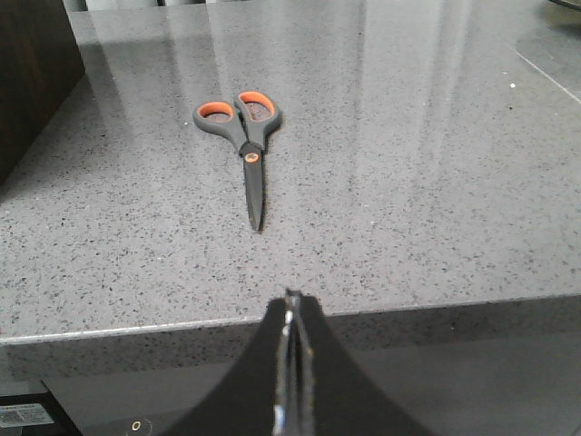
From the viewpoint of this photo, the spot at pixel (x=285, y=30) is 63.5 centimetres away.
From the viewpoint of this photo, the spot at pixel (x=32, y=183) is 35.8 centimetres away.
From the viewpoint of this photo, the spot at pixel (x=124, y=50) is 59.1 centimetres away.
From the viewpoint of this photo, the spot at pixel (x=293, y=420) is 10.1 centimetres away.
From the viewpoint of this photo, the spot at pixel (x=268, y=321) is 9.8 centimetres away.
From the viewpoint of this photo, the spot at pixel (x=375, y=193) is 33.4 centimetres away.
